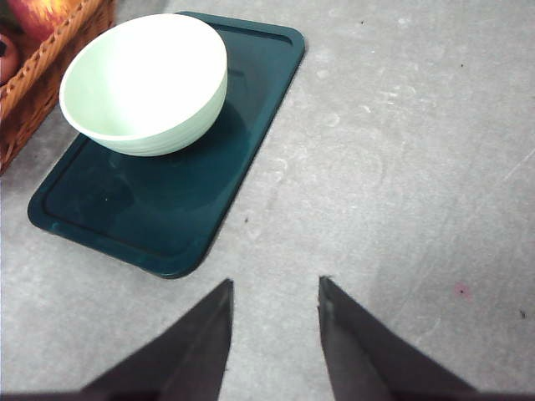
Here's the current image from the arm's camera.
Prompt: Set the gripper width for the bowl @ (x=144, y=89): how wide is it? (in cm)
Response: 12.9 cm.

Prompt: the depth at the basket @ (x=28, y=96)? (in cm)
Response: 33.3 cm.

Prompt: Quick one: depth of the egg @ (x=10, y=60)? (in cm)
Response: 39.0 cm.

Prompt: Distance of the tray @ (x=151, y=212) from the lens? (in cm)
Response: 30.1 cm.

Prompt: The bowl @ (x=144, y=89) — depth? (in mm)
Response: 345 mm.

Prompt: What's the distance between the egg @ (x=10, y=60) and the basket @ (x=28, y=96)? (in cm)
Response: 9.6 cm.

